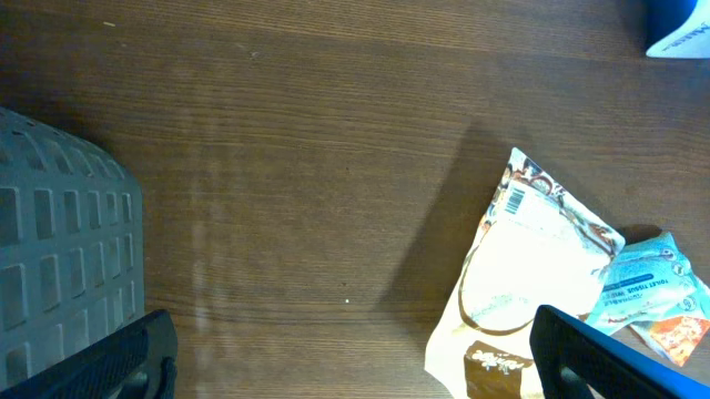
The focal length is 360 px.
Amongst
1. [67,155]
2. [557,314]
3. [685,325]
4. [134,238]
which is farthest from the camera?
[685,325]

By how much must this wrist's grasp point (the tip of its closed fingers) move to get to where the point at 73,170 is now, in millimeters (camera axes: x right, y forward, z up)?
(-174, 125, 52)

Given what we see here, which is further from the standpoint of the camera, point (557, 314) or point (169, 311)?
point (169, 311)

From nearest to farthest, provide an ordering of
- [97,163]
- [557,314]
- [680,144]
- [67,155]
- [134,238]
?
[557,314], [67,155], [97,163], [134,238], [680,144]

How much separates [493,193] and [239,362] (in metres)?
0.287

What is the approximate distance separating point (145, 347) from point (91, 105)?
32.1 cm

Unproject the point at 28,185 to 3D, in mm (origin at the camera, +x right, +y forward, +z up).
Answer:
(-164, 178, 7)

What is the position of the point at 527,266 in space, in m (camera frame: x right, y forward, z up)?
(0.152, 0.319, -0.059)

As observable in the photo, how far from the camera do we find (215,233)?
0.326m

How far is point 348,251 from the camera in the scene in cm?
33.6

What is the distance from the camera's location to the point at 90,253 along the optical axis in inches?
9.13

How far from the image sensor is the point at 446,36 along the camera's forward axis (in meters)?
0.340

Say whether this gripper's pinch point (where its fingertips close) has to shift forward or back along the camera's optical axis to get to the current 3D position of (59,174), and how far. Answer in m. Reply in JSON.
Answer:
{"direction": "forward", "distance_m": 0.110}

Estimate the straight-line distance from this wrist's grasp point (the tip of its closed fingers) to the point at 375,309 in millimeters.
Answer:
254

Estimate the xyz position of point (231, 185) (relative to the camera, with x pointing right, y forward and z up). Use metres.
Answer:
(-0.114, 0.326, 0.013)

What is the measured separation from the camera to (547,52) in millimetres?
348

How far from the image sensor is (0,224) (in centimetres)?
16.1

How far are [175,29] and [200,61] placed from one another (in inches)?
1.41

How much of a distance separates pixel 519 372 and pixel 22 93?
0.511 m

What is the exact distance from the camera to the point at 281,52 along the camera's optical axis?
0.328 m

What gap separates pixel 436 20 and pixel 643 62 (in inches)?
8.45

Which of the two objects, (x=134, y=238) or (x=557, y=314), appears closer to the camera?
(x=557, y=314)

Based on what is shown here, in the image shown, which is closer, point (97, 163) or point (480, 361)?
point (97, 163)

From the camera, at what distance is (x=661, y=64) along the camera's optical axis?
357 mm

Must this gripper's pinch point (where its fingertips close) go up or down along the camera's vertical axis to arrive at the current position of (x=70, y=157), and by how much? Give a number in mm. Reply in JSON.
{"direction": "up", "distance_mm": 60}

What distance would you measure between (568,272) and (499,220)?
72 mm

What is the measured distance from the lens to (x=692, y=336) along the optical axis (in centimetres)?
33.5
